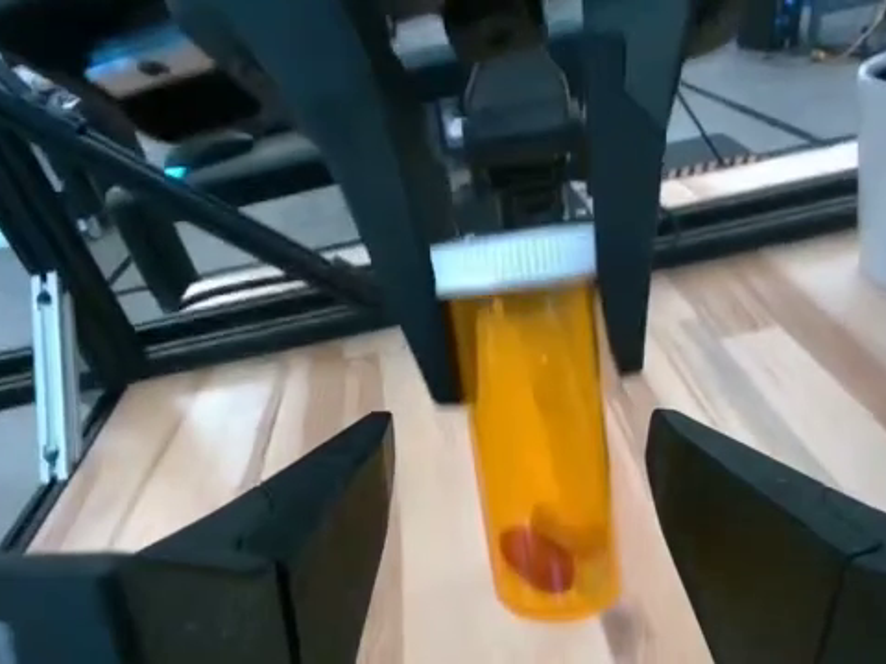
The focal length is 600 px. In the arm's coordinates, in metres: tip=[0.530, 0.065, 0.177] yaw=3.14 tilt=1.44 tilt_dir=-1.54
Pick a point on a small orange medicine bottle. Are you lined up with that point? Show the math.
Small orange medicine bottle: pixel (515, 277)
Spot straight below the gripper: (523, 436)
Gap right in the image ≈ 0.004 m
Gap up in the image ≈ -0.001 m
Image right, in the arm's axes = (cos(yaw), sin(yaw)) = (cos(3.14), sin(3.14)) = (-1.000, 0.002)
Image up, in the arm's axes = (-sin(yaw), cos(yaw)) = (-0.002, -1.000)
Move = gap right × image right + gap up × image up = 0.004 × (-1.000, 0.002) + (-0.001) × (-0.002, -1.000) = (-0.004, 0.001) m
New position = tip + move = (0.530, 0.065) + (-0.004, 0.001) = (0.526, 0.066) m
Distance to move = √((-0.004)² + 0.001²) = 0.004 m
Lined up (within 0.02 m)? 0.004 < 0.02, so yes
